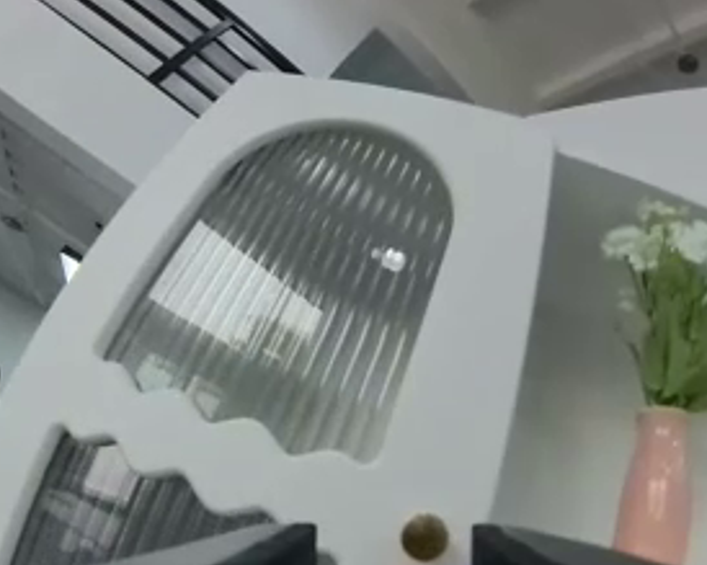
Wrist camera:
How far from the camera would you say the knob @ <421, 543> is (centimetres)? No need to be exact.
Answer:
14cm
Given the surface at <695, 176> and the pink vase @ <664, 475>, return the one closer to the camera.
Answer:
the pink vase @ <664, 475>
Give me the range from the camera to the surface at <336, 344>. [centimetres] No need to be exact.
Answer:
22cm
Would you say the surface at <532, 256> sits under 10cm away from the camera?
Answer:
no
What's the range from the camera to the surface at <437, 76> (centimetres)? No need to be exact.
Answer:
341cm
